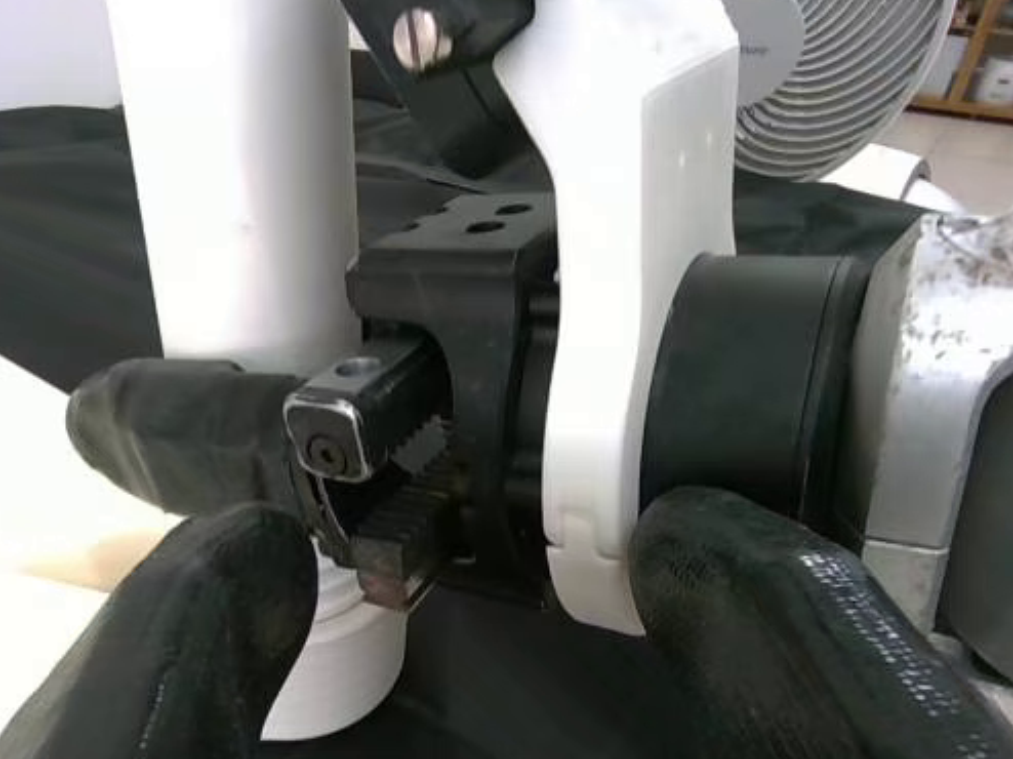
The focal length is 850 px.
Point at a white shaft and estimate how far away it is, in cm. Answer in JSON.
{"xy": [236, 83], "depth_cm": 13.1}
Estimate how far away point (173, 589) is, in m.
0.074
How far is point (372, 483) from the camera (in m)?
0.127
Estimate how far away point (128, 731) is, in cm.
5.9
